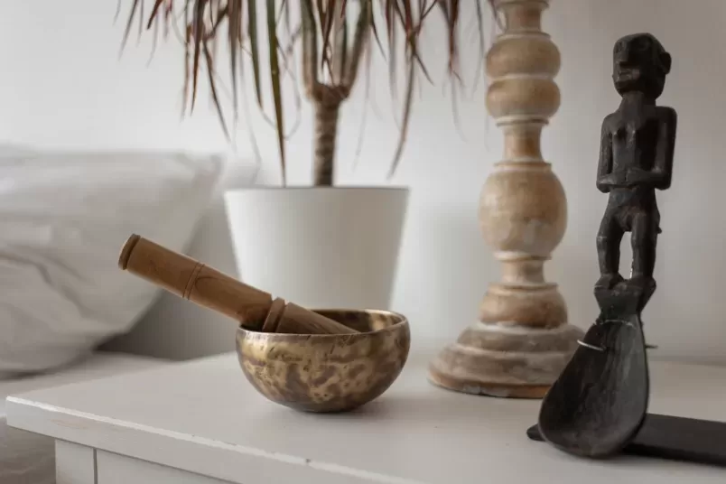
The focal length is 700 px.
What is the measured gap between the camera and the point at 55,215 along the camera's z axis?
93cm

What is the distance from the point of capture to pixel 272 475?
45cm

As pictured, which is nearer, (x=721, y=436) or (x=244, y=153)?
(x=721, y=436)

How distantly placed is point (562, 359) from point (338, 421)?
21cm

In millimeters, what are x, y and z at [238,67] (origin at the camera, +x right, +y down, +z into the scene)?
(-205, -289, 1162)

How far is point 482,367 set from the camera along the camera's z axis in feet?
2.03

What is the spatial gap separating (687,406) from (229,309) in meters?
0.37

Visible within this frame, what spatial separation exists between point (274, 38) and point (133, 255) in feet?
0.80

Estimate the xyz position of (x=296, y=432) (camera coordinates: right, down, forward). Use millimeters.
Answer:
(-47, 136, 501)

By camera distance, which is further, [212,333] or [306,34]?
[212,333]

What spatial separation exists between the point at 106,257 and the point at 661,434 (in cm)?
76

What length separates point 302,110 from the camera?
1.05 meters

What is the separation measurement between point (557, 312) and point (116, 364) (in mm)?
693

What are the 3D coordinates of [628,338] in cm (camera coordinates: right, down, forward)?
(16, 6, 43)

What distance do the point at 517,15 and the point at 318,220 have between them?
294 mm

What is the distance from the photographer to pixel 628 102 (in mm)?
470

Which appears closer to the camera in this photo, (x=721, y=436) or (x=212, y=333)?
(x=721, y=436)

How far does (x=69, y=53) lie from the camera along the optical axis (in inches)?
54.5

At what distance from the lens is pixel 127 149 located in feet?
4.22

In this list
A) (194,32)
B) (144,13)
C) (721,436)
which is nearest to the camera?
(721,436)

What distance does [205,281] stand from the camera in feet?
1.79

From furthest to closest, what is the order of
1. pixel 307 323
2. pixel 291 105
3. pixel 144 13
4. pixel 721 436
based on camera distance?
pixel 144 13, pixel 291 105, pixel 307 323, pixel 721 436

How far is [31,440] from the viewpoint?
0.77m
